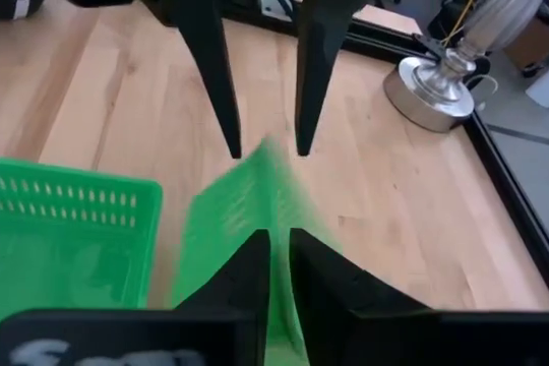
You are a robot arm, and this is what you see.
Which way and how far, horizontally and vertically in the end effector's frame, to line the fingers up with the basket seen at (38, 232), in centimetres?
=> You'd move 16.4cm left and 6.1cm down.
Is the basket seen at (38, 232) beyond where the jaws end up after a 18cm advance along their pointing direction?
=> No
